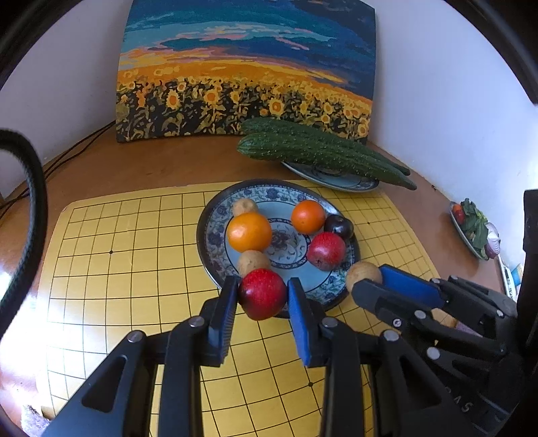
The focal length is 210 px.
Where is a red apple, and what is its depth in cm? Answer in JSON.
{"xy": [262, 298], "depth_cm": 10.8}
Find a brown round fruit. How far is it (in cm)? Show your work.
Position in the image: (251, 260)
Edges: (237, 266), (267, 257)
Apparent span = sqrt((267 - 237)**2 + (266 - 257)**2) = 31 px
Real span ~ 2.2 cm
Depth = focal length * real span / apparent span = 210 * 2.2 / 31 = 14.9 cm
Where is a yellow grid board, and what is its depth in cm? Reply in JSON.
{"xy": [122, 266], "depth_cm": 14.6}
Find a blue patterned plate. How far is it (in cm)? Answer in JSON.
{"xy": [344, 178], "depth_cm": 28.4}
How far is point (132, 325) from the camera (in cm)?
11.8
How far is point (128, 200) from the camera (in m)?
0.192
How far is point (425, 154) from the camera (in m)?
0.386
